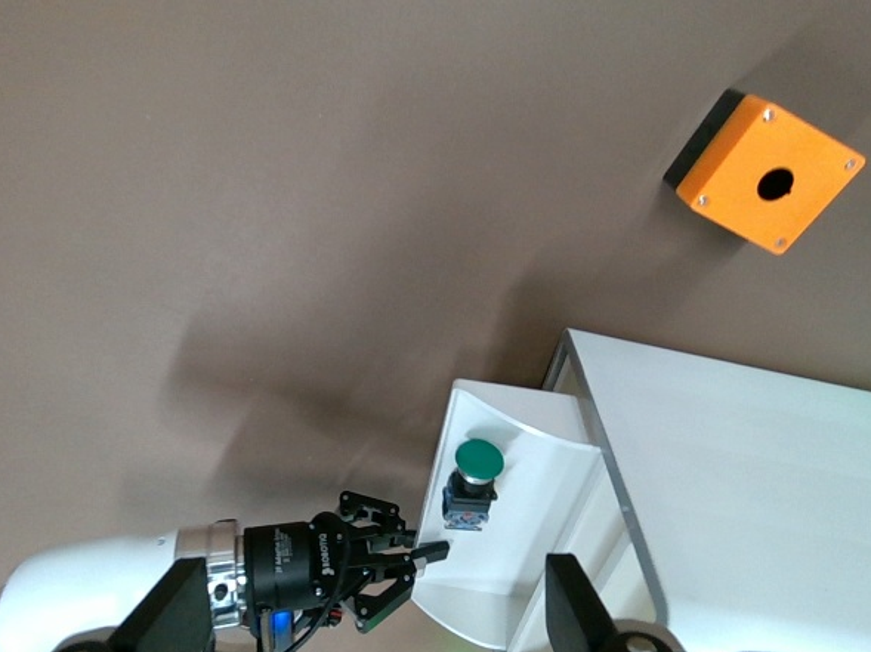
Query: Would you need to slide right to line up with the button at (x=473, y=470)? (yes/no)
Result: Yes
Query: So is the drawer at (x=531, y=555) left of the fingers, or right of them?
Result: right
Query: what is distance of the button at (x=473, y=470) to the camera
Report lengths in cm. Roughly is fine.
Result: 44
Query: How far must you still advance to be level with the drawer at (x=531, y=555), in cm? Roughly is fine.
Result: 35
